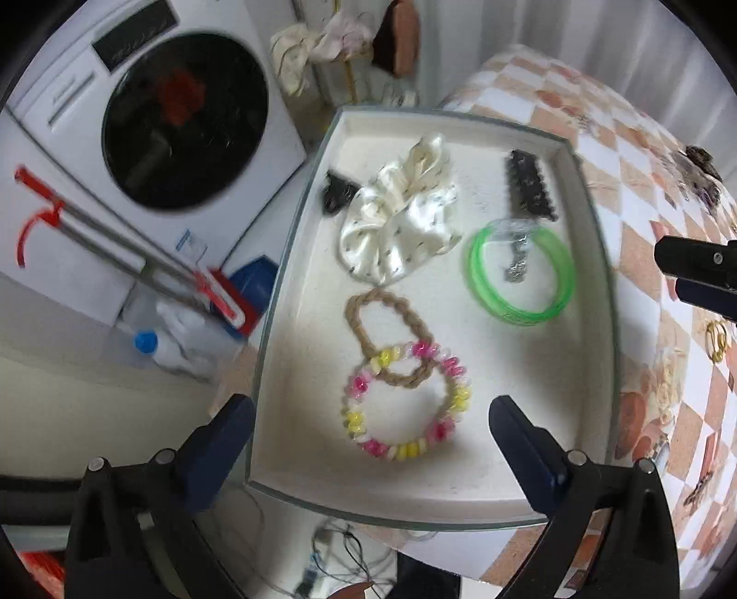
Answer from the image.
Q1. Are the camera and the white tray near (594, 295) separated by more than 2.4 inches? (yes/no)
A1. Yes

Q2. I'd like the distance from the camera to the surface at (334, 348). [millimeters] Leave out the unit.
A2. 176

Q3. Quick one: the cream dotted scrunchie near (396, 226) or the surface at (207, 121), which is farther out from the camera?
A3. surface at (207, 121)

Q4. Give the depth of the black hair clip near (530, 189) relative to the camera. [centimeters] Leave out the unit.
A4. 18.1

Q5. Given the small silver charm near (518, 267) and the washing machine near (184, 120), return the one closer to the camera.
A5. small silver charm

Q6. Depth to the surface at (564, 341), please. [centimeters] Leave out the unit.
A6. 16.1

